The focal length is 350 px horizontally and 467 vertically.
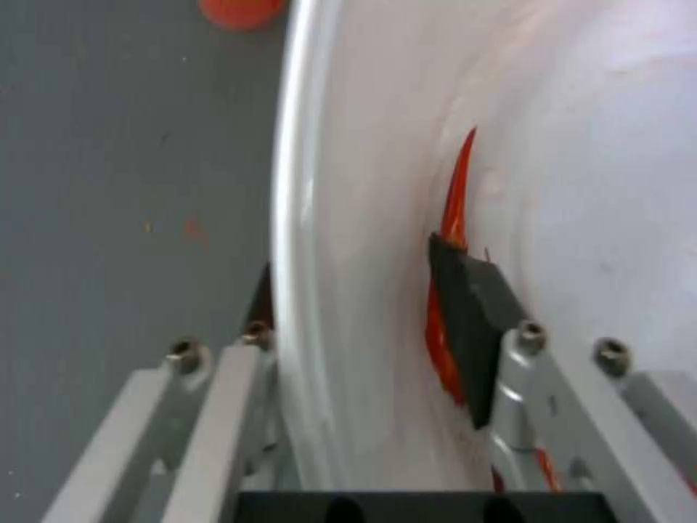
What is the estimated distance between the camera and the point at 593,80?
0.15m

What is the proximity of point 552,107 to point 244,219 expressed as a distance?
14.7 cm

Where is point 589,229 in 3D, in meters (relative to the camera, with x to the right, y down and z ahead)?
(0.106, -0.010, 0.154)

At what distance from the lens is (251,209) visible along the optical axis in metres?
0.17

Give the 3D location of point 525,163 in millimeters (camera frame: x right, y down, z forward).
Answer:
(79, -33, 157)

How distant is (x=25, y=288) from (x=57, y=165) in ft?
0.17

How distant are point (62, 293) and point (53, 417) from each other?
0.139 ft

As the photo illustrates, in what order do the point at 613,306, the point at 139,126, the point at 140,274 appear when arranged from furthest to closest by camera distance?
1. the point at 139,126
2. the point at 140,274
3. the point at 613,306

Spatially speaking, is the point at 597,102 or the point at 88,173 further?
the point at 88,173

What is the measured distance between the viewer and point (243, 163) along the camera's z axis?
0.18 m

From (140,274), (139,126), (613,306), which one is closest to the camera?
(613,306)

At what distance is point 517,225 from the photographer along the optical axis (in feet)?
0.51

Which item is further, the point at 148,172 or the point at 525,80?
the point at 148,172

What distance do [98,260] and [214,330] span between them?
6.6 cm

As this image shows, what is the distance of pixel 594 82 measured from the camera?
0.15 metres

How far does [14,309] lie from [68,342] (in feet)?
0.10

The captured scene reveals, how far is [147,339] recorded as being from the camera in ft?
0.52

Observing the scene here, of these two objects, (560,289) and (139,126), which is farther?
(139,126)

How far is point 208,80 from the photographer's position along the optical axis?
19.5cm

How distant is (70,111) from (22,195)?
41mm

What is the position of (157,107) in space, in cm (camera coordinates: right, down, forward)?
(-10.5, -6.3, 19.1)

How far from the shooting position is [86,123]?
190mm

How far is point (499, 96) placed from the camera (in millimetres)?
152
